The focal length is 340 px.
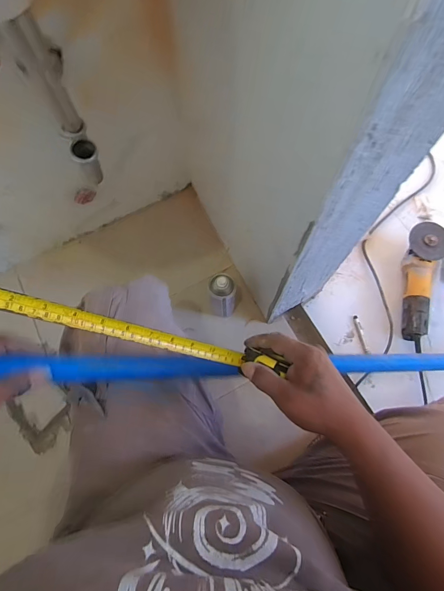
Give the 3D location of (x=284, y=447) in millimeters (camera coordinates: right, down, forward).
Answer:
(143, 349, 786)

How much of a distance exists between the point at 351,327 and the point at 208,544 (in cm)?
69.9

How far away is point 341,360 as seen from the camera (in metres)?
0.793

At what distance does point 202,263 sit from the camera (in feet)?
3.080

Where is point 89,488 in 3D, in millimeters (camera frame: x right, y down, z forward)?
(-171, 249, 444)

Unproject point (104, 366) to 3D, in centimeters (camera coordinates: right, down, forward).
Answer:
(-16.3, 9.9, 47.7)

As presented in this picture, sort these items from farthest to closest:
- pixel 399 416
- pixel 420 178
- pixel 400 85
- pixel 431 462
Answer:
pixel 420 178
pixel 399 416
pixel 431 462
pixel 400 85

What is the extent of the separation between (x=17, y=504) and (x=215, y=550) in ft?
2.465

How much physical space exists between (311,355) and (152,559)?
0.762ft

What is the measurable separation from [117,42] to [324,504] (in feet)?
2.619

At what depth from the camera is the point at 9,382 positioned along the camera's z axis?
0.353 metres

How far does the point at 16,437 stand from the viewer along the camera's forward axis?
2.774ft

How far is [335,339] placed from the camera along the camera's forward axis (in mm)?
870

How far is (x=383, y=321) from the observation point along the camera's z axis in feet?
2.804

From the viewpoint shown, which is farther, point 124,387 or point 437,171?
point 437,171

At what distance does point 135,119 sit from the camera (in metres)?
0.745

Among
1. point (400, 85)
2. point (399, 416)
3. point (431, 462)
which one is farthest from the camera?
point (399, 416)

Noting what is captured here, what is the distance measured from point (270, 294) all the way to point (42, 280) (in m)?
0.640

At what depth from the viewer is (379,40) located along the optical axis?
223 millimetres

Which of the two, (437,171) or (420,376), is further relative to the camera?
(437,171)

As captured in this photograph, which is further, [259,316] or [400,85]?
[259,316]

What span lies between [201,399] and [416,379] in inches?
22.41

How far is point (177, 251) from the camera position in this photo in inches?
36.87
